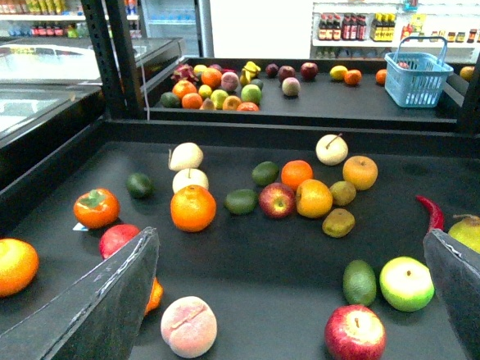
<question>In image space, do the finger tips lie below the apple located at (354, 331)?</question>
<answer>No.</answer>
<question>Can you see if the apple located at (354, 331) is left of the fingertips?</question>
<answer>No.</answer>
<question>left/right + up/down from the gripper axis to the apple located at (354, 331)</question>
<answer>It's 11.7 cm right and 34.5 cm down.</answer>
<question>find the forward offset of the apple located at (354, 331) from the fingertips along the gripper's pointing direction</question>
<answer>Roughly 19.5 cm ahead of the tips.</answer>
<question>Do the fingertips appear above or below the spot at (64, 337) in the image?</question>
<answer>The fingertips appear above the spot at (64, 337) in the image.</answer>
